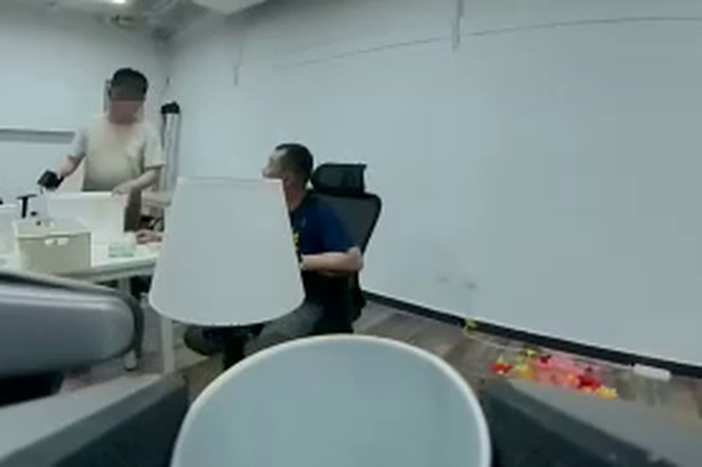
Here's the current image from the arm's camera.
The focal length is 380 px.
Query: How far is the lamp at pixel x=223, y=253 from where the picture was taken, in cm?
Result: The lamp at pixel x=223, y=253 sits about 44.1 cm away.
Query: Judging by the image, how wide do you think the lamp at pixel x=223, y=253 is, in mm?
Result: I'd put it at 174 mm.
